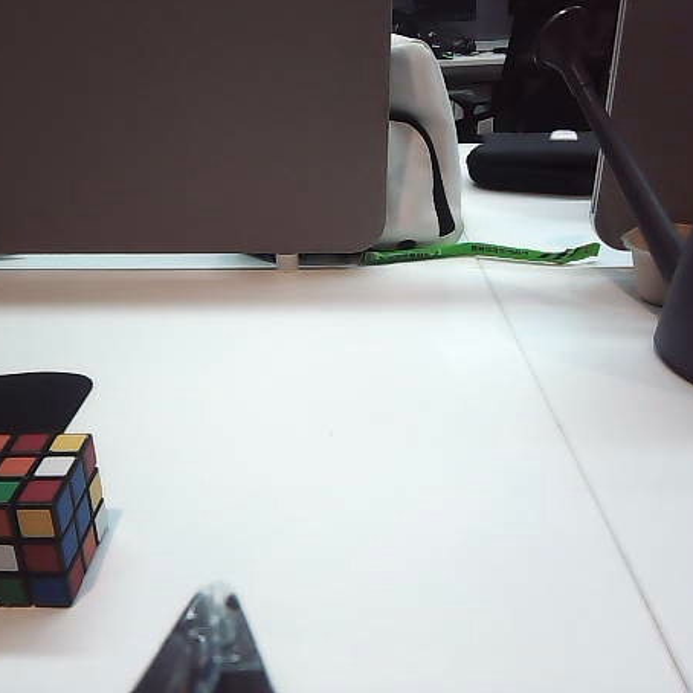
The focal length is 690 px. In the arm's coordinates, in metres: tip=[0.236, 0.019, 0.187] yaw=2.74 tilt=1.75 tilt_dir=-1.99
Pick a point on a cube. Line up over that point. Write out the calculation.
Cube: at (19, 516)
Going straight down, the gripper lands: below the image
Offset right in the image: about -0.112 m
Offset up in the image: about 0.174 m
Image right, in the arm's axes = (cos(yaw), sin(yaw)) = (cos(2.74), sin(2.74)) = (-0.920, 0.391)
Image up, in the arm's axes = (-sin(yaw), cos(yaw)) = (-0.391, -0.920)
Move = offset right * image right + offset up * image up = -0.112 * (-0.920, 0.391) + 0.174 * (-0.391, -0.920) = (0.035, -0.204) m
Target = tip + move = (0.236, 0.019) + (0.035, -0.204) = (0.271, -0.185) m
Distance to move = sqrt(0.035^2 + (-0.204)^2) = 0.207 m
Lined up already (within 0.02 m)? 0.207 >= 0.02, so no
